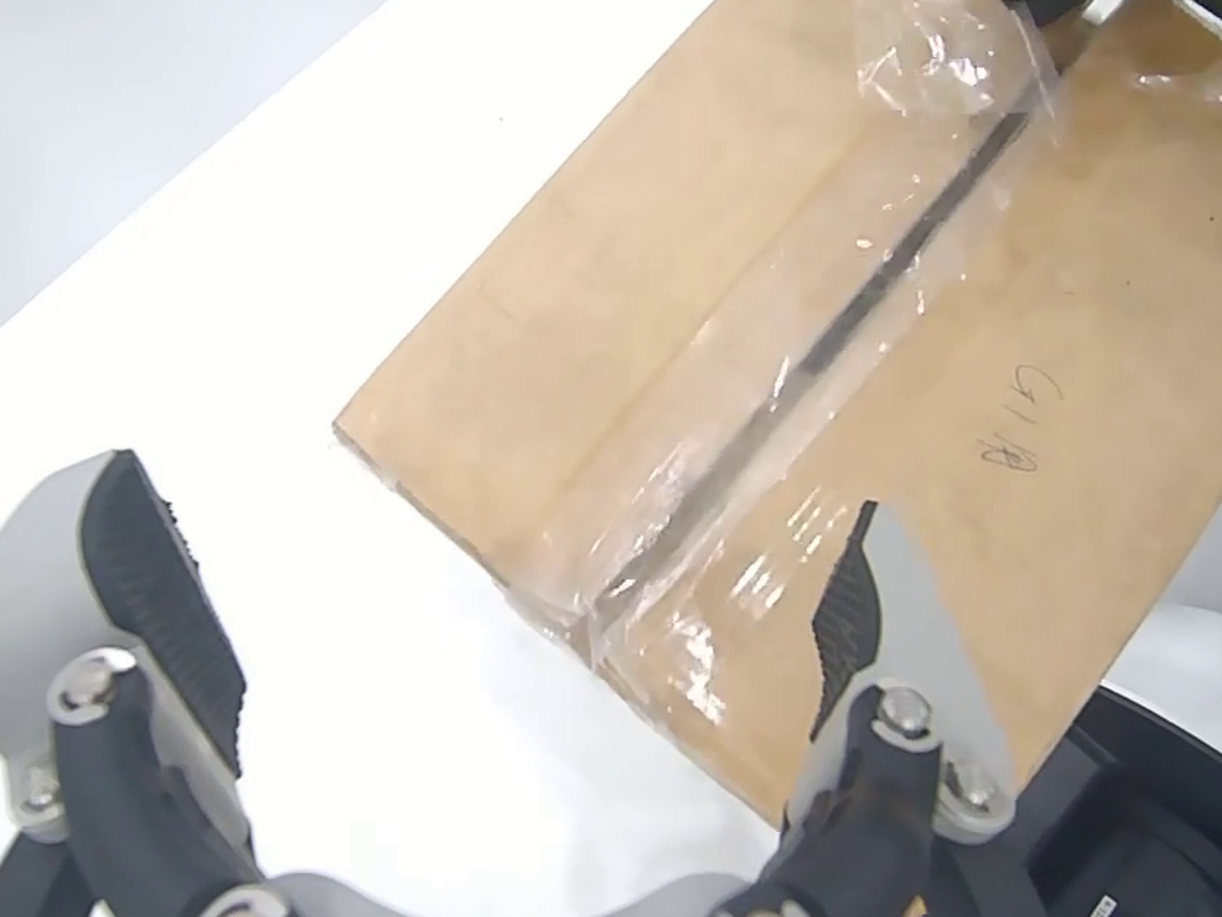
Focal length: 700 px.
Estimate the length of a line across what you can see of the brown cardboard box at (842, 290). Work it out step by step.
Actual size ~ 24.4 cm
Opposite edges: (625, 99), (1169, 578)
Size in pixels = sqrt((1169 - 625)**2 + (578 - 99)**2) = 725 px
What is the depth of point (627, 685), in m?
0.216
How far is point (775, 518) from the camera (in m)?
0.221
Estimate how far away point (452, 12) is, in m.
0.510
